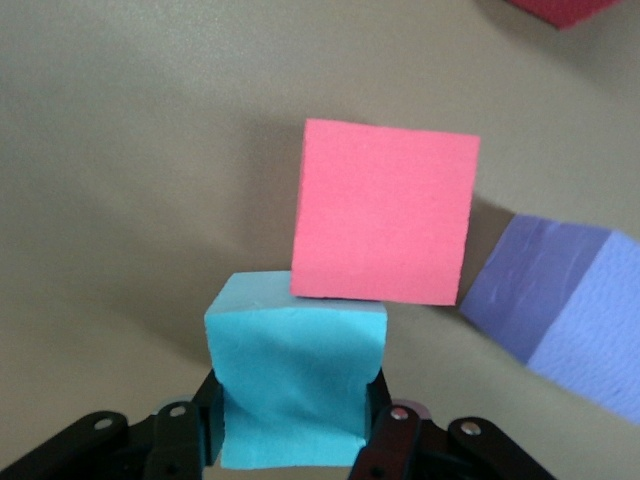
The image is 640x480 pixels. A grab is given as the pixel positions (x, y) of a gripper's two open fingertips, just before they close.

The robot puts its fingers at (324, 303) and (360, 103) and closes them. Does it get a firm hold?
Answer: Yes

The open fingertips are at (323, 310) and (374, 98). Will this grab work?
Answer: Yes

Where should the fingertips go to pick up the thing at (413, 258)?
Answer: [[338, 310], [406, 101]]

